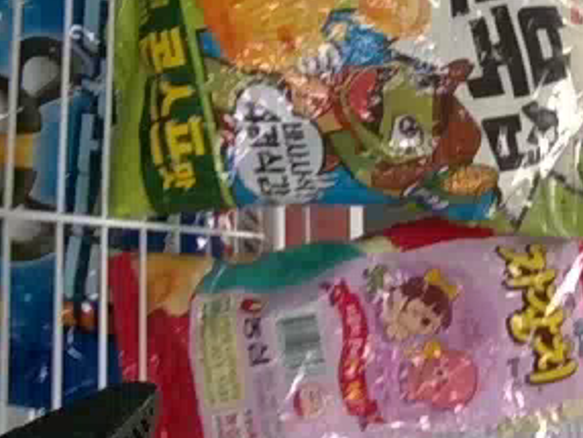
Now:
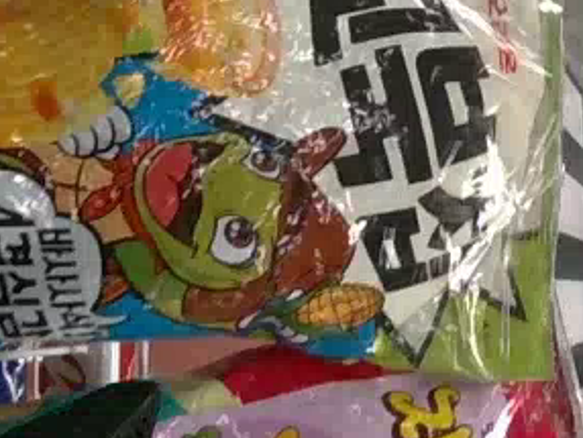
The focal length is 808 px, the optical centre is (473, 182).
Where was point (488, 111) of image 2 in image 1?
[565, 50]
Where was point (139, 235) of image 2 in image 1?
[345, 128]
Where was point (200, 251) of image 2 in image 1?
[384, 139]
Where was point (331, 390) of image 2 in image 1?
[459, 243]
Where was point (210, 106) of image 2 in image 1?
[387, 44]
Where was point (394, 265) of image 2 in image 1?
[505, 153]
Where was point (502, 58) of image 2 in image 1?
[573, 14]
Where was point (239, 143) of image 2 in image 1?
[406, 69]
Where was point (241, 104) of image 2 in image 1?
[407, 43]
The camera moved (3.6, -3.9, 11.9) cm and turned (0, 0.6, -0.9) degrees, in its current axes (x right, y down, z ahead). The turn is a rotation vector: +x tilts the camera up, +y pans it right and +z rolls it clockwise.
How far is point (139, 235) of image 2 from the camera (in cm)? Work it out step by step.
Match in image 1: (345, 128)
Lens distortion: small
Without the rotation = (345, 128) rotated by (0, -0.6, 0.9) degrees = (337, 126)
Shift in x = 337 - 139 = 198 px
Pixels from centre = 337 - 473 = -136 px
Depth = (focal length * move right - pixels from centre * move ahead) / shift = (808 * 3.6 - (-136) * 11.9) / 198 = (2908.8 - (-1618.4)) / 198 = 4527.2 / 198 = 22.9 cm
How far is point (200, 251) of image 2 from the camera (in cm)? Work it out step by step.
Match in image 1: (384, 139)
Lens distortion: small
Without the rotation = (384, 139) rotated by (0, -0.6, 0.9) degrees = (376, 137)
Shift in x = 376 - 200 = 176 px
Pixels from centre = 376 - 473 = -97 px
Depth = (focal length * move right - pixels from centre * move ahead) / shift = (808 * 3.6 - (-97) * 11.9) / 176 = (2908.8 - (-1154.3)) / 176 = 4063.1 / 176 = 23.1 cm
